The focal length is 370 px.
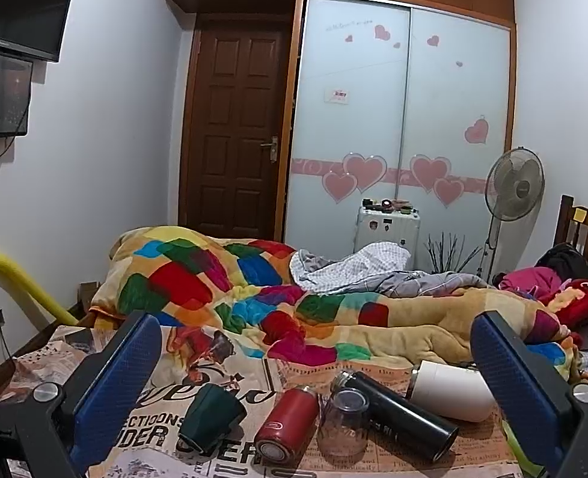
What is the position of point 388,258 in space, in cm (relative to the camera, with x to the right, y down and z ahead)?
(35.9, 7.8, 137.7)

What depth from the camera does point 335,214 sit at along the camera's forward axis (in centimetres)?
252.2

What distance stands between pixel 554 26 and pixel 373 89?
1325mm

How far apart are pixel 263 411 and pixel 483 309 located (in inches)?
25.66

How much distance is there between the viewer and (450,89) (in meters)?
2.248

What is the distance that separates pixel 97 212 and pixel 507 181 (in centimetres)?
241.2

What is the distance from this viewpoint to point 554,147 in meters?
1.745

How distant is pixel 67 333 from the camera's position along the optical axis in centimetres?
83.3

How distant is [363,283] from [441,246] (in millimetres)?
1557

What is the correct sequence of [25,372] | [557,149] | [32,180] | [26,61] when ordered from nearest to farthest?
[25,372] → [26,61] → [32,180] → [557,149]

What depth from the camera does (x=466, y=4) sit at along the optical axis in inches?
80.72

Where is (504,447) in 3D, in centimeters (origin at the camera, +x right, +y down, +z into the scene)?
(32.3, 34.0, 44.7)

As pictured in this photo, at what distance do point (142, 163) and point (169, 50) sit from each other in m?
0.985

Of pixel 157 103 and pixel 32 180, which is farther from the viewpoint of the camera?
pixel 157 103

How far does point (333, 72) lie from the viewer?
2.293 metres

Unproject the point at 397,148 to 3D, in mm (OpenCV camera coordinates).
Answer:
(696, -607, 2384)

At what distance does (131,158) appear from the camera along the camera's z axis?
7.776 ft

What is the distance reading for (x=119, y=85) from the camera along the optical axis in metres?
2.016

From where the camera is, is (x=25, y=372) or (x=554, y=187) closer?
(x=25, y=372)

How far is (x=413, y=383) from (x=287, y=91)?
2.147 meters

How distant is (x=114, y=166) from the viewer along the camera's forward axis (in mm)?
2147

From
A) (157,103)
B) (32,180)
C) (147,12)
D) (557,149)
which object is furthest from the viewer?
(157,103)

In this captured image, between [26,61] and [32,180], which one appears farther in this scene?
[32,180]
